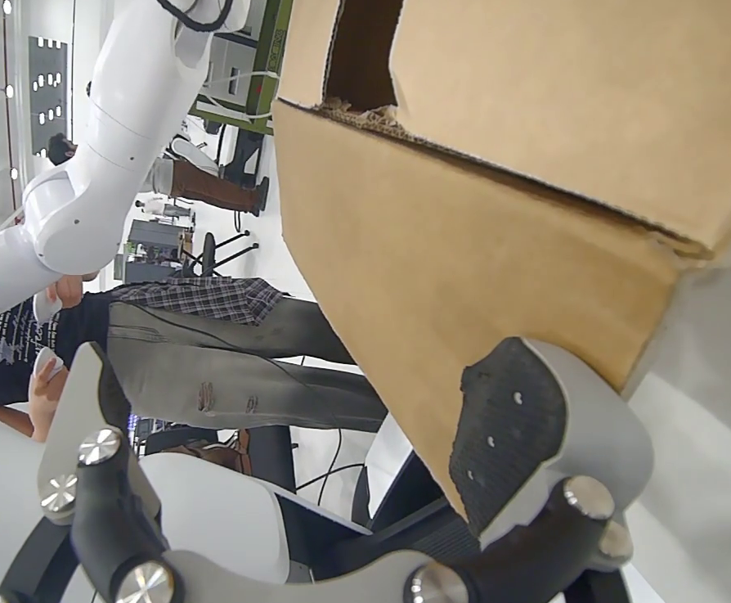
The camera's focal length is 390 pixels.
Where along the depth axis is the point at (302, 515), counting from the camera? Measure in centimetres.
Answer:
about 58cm
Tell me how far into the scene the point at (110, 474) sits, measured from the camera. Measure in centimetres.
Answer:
about 7cm
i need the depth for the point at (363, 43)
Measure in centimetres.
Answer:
about 21cm
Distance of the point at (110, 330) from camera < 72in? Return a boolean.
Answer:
true
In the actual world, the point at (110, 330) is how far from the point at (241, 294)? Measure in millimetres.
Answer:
about 320mm
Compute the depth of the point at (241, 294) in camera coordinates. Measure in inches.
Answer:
about 39in
